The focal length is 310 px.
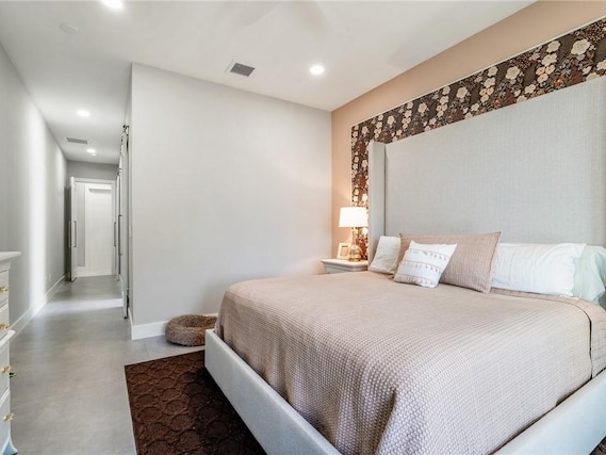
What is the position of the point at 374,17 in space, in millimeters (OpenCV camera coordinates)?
(559, -1644, 2466)

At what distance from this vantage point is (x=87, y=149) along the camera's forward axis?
6186mm

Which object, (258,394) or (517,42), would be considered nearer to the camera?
(258,394)

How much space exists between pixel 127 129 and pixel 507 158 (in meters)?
4.00

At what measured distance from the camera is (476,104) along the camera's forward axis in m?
2.70

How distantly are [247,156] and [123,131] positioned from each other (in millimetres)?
2549

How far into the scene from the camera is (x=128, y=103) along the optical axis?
3.76m

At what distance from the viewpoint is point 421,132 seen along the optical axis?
10.4 ft

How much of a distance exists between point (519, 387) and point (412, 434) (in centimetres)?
56

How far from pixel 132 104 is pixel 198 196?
3.52 ft

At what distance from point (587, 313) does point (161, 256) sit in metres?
3.31

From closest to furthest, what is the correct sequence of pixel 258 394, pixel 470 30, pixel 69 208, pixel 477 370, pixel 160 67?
pixel 477 370 → pixel 258 394 → pixel 470 30 → pixel 160 67 → pixel 69 208

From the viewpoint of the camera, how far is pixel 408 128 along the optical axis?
10.8ft

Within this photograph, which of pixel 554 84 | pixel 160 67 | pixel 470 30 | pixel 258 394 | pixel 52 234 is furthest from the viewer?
pixel 52 234

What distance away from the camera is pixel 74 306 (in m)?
4.37

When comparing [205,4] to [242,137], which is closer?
[205,4]

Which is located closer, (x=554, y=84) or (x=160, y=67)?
(x=554, y=84)

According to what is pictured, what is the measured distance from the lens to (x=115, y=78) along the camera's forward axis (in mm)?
3358

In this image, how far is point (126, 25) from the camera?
249 centimetres

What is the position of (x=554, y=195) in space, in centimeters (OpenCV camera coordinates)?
(172, -22, 216)

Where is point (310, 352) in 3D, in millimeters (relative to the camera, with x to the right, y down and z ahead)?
(30, 499, 1259)

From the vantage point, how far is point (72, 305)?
14.6ft

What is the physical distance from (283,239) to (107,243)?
230 inches
